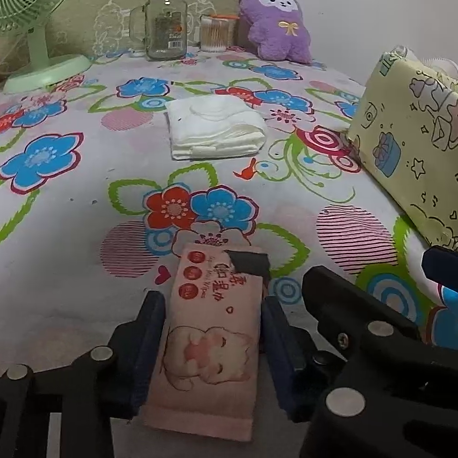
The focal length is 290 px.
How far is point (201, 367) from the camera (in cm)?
10.1
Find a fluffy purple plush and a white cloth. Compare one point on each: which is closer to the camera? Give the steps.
Fluffy purple plush: at (278, 31), depth: about 44.6 cm
White cloth: at (213, 126), depth: about 20.4 cm
Comparison: 20.4 < 44.6
Answer: white cloth
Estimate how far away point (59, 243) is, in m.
0.151
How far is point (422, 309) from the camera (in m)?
0.126
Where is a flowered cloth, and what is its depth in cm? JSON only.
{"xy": [33, 230], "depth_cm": 15.7}
